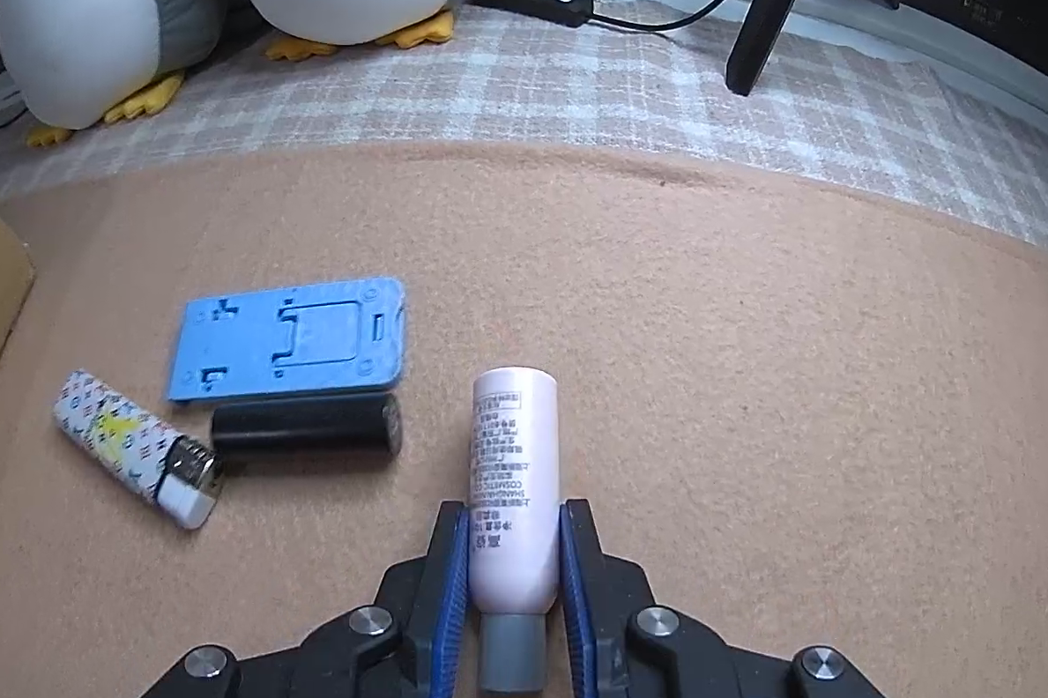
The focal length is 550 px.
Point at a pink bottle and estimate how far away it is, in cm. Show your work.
Position in the image: (513, 471)
Edge pixels: (469, 530), (558, 529)
Size in the image = sqrt((558 - 469)^2 + (530 - 529)^2) = 89 px
Real size: about 1.9 cm
Depth = focal length * real size / size in the image = 550 * 1.9 / 89 = 11.7 cm
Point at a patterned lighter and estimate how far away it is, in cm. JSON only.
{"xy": [137, 449], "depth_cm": 13.3}
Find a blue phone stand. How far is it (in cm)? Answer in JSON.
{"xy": [291, 343], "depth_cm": 15.1}
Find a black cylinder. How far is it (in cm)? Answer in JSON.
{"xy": [304, 433], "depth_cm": 13.2}
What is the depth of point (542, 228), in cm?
17.3
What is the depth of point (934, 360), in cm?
14.5
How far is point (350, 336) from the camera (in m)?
0.152
